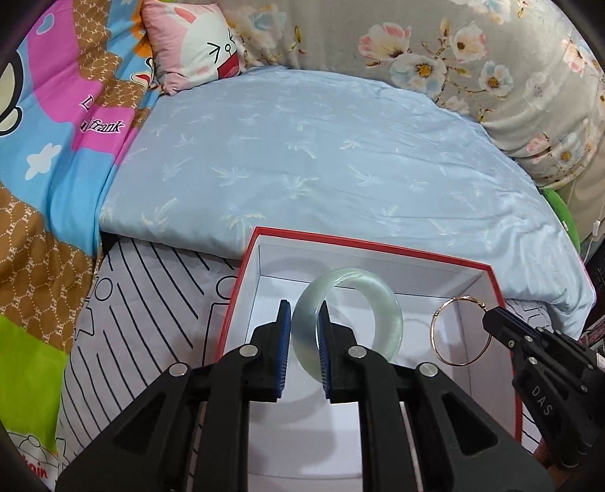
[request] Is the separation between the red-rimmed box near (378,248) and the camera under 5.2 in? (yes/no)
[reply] No
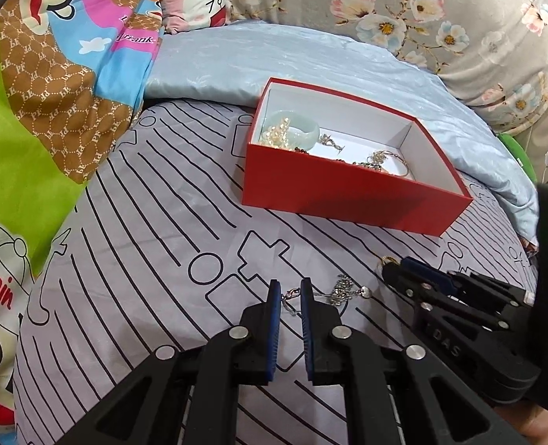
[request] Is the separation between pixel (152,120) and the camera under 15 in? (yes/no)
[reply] Yes
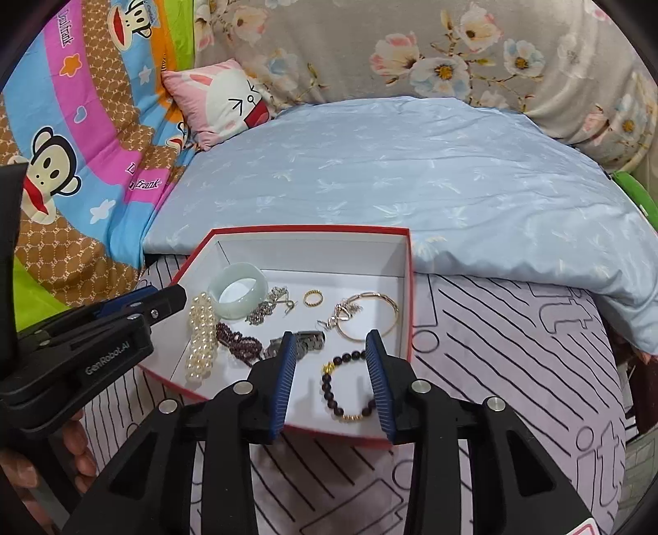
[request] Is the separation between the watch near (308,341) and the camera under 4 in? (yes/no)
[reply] No
